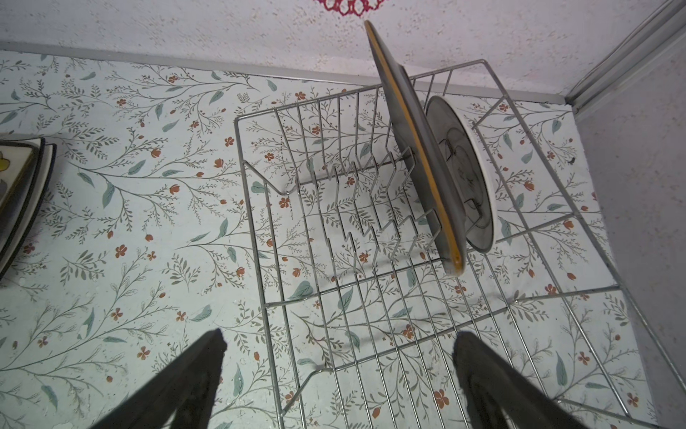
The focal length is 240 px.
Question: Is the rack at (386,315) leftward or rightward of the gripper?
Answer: right

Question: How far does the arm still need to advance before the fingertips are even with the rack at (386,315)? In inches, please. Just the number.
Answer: 6.4

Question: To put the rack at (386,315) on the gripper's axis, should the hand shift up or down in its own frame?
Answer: down

